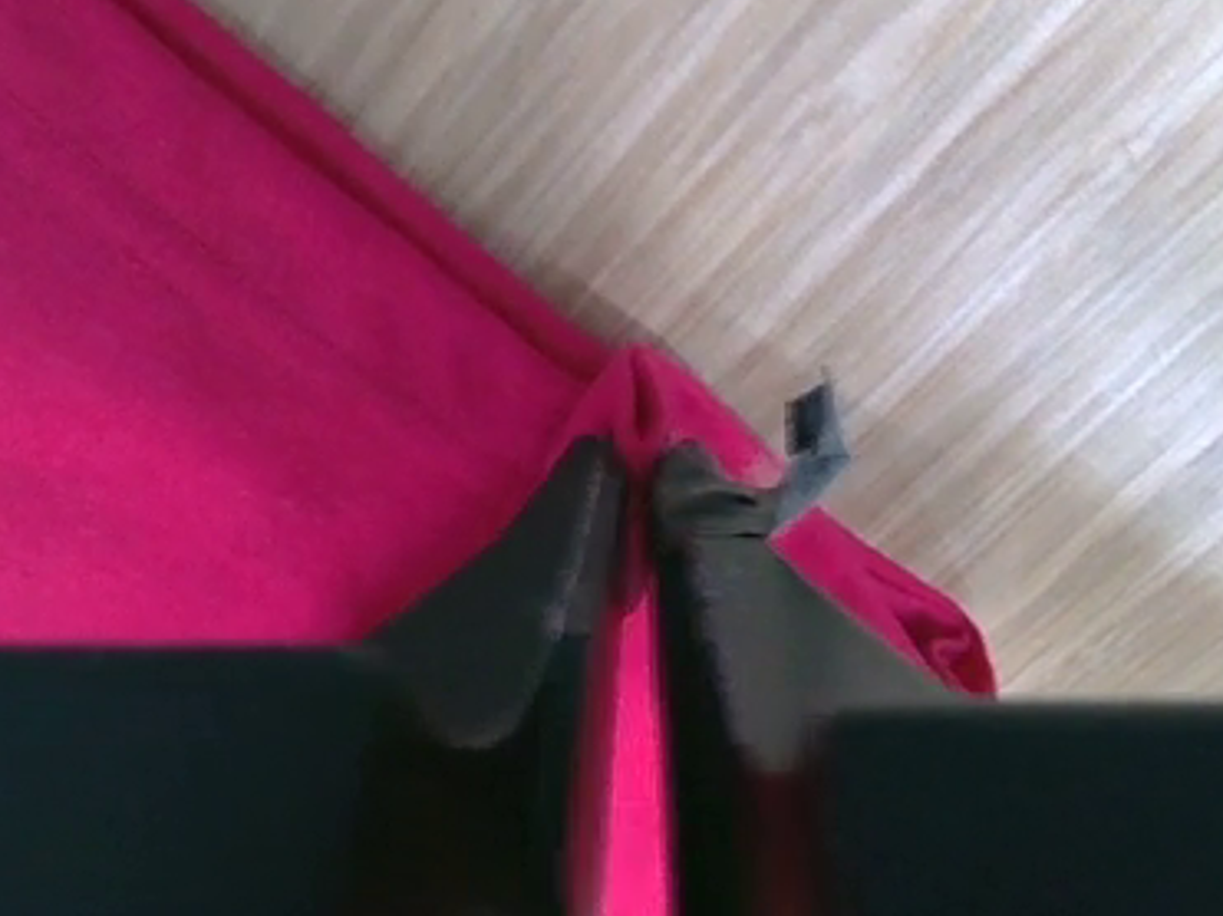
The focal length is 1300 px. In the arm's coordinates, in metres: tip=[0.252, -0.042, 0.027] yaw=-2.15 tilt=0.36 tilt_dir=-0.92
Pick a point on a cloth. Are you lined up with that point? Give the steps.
Cloth: at (18, 324)
Going straight down, the gripper lands at: (622, 414)
Gap right in the picture ~ -0.070 m
Gap up in the picture ~ 0.015 m
Picture right, in the arm's axes = (cos(yaw), sin(yaw)) = (cos(-2.15), sin(-2.15)) = (-0.547, -0.837)
Picture up, in the arm's axes = (-sin(yaw), cos(yaw)) = (0.837, -0.547)
Move = gap right * picture right + gap up * picture up = -0.070 * (-0.547, -0.837) + 0.015 * (0.837, -0.547) = (0.051, 0.050) m
New position = tip + move = (0.252, -0.042) + (0.051, 0.050) = (0.303, 0.008) m
Distance to move = sqrt(0.051**2 + 0.050**2) = 0.071 m
Lined up (within 0.02 m)? 0.071 >= 0.02, so no
